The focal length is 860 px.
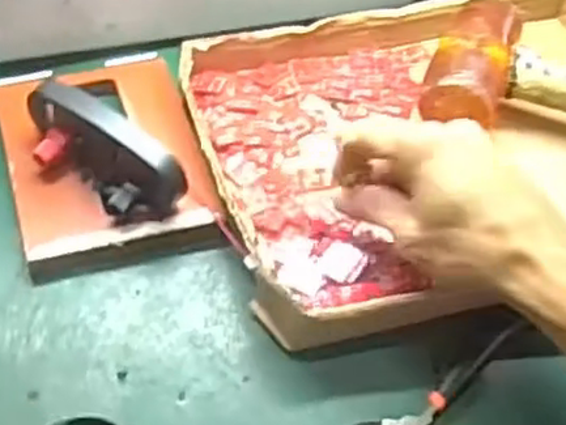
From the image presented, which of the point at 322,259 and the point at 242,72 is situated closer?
the point at 322,259

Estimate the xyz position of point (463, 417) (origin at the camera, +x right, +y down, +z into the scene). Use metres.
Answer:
(0.093, 0.108, 0.479)

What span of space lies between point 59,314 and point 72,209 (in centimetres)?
6.6

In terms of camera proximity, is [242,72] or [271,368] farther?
[242,72]

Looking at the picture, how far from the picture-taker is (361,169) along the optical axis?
0.480 meters

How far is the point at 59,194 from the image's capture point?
514 mm

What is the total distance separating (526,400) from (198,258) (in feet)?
0.633

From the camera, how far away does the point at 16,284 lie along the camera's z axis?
484 millimetres

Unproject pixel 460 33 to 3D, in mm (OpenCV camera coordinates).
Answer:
(114, -117, 575)

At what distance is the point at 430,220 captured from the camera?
0.431 metres

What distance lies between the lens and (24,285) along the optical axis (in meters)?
0.484

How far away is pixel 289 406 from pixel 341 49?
10.77 inches

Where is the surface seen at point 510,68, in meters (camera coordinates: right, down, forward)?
(0.144, -0.093, 0.574)

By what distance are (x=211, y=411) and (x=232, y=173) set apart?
0.509ft

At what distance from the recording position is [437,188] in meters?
0.425

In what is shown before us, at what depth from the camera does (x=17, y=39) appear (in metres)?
0.557

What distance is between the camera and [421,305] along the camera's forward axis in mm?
463

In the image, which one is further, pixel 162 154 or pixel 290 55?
pixel 290 55

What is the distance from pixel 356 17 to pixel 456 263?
0.246m

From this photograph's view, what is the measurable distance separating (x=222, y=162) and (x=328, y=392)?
161 millimetres

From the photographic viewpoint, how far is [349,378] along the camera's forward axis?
474 mm
